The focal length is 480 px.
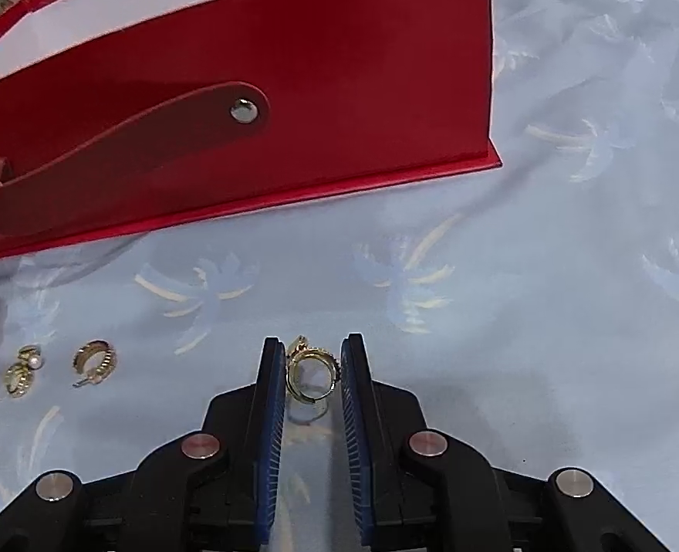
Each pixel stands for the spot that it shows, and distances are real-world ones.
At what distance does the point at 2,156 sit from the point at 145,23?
0.310 ft

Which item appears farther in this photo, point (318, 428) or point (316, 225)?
point (316, 225)

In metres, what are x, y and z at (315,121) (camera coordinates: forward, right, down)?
(0.171, -0.008, -0.057)

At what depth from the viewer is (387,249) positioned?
0.565 feet

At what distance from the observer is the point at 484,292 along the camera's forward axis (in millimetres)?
154

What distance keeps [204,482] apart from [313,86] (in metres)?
0.134

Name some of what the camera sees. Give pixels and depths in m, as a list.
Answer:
- small pearl-set gold earring (22, 370): 0.162 m

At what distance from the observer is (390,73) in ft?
0.517

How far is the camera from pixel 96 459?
0.447 feet

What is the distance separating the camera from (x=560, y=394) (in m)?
0.127

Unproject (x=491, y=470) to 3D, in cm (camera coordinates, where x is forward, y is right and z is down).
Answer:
(7.5, 2.6, 3.4)

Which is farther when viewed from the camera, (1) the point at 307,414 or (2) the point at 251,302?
(2) the point at 251,302

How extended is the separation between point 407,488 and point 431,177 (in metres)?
0.141

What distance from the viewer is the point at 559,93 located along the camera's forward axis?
0.210 m

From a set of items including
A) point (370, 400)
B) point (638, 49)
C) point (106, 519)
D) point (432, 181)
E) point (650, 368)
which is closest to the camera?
point (106, 519)

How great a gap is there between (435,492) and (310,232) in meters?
0.125

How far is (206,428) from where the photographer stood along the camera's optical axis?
88 mm

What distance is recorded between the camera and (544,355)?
136mm
